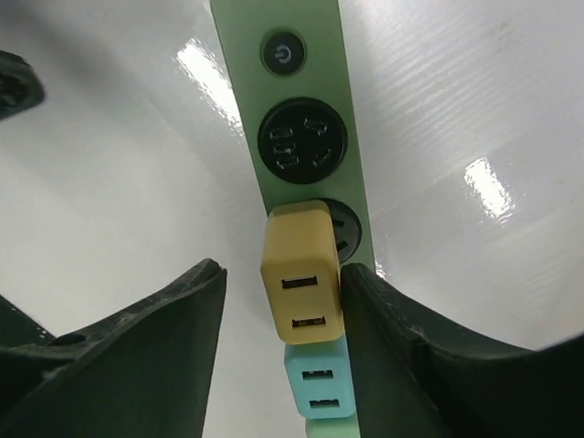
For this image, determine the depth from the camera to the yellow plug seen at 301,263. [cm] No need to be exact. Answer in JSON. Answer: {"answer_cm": 14}
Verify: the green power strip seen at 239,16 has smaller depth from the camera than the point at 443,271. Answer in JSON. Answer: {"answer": true}
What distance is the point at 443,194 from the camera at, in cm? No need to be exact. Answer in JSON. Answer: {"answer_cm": 20}
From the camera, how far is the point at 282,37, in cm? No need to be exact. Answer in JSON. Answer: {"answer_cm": 14}
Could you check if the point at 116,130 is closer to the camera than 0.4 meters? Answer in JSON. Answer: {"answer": true}
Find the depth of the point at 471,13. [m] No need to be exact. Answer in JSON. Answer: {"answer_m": 0.16}
